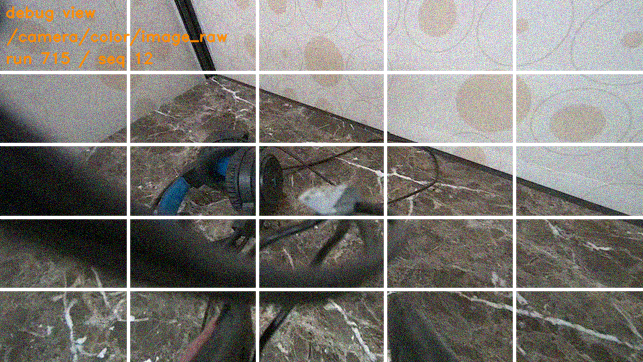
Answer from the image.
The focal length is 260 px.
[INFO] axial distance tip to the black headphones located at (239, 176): 26.4 cm
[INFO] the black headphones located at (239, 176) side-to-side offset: left: 11.3 cm
